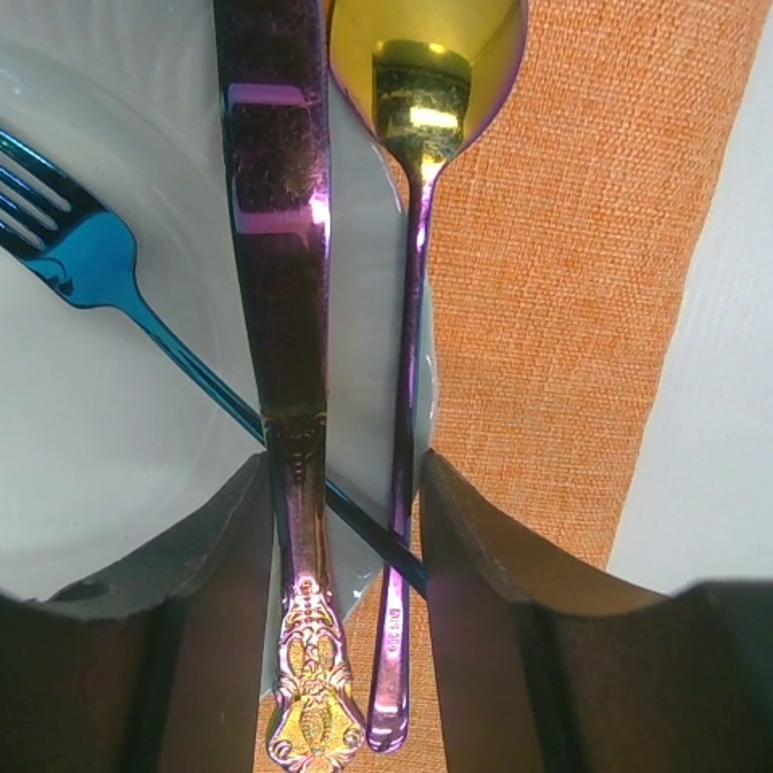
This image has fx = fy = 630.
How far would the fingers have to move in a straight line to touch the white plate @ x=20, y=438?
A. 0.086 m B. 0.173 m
A. 0.086 m
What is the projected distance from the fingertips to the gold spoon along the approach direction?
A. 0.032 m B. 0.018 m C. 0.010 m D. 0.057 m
D. 0.057 m
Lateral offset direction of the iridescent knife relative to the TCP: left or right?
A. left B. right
A. left
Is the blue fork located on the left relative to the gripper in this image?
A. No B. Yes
B. Yes
